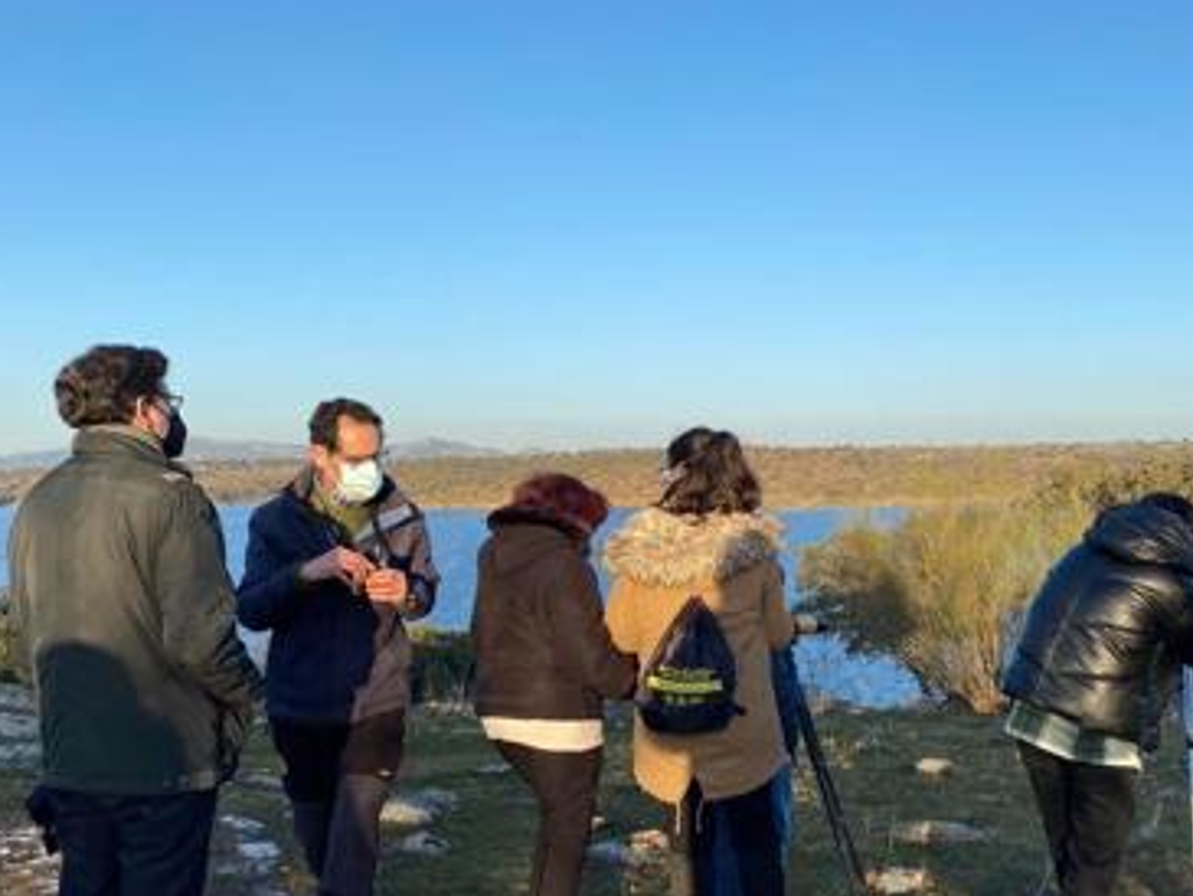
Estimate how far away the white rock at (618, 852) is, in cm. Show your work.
Endpoints: (588, 855), (648, 855)
Actual span: about 31.6 cm
Span in pixels = 648 - 588 = 60 px
Focal length: about 1300 px
Depth = focal length * actual span / span in pixels = 1300 * 31.6 / 60 = 684.7 cm
